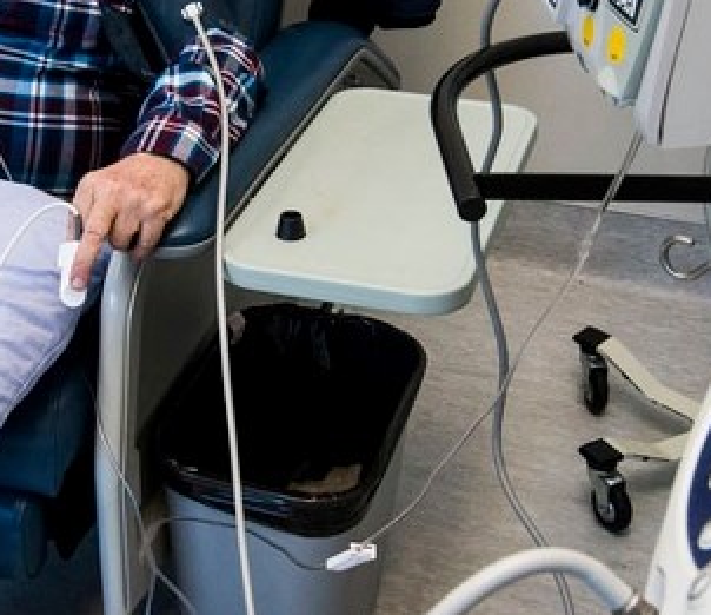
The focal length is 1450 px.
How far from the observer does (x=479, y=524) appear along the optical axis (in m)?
2.04

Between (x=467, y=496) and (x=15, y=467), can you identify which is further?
(x=467, y=496)

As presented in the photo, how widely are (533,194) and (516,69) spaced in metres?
1.26

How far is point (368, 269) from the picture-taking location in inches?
52.2

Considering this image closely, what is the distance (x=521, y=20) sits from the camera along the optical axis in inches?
91.2

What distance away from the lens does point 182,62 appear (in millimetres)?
1576

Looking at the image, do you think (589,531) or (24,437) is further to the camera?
(589,531)

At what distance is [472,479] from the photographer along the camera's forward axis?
213cm

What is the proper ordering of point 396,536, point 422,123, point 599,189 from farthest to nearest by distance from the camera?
point 396,536 → point 422,123 → point 599,189

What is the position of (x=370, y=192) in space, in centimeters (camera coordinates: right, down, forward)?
(2, -12, 147)

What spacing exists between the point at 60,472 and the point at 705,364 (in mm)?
1251

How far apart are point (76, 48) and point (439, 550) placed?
32.7 inches

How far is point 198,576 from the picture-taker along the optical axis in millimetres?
1651

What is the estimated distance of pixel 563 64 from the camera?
233cm

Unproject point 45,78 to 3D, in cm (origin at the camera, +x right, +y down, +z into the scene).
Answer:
(-37, -27, 169)

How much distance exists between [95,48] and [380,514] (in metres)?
0.65

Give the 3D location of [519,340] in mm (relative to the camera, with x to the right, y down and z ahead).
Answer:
(268, 53, 2414)

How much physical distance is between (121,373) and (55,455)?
11 centimetres

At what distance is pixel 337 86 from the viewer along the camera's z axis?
1.74 metres

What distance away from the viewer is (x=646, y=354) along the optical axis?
238 centimetres

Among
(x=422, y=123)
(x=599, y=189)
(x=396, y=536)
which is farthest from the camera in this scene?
(x=396, y=536)

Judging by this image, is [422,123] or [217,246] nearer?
[217,246]

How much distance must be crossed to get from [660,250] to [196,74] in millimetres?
1155
